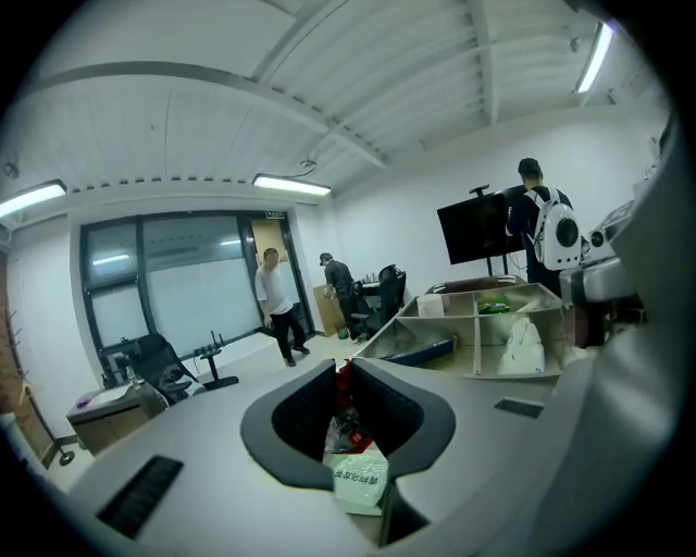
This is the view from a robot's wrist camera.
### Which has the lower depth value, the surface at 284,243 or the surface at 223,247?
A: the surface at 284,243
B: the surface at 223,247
B

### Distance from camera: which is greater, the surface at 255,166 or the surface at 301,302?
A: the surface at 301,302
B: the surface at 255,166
A

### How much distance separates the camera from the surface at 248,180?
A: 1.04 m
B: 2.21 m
B

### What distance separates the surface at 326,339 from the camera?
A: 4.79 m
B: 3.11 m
B

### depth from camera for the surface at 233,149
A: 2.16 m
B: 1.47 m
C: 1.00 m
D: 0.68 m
B

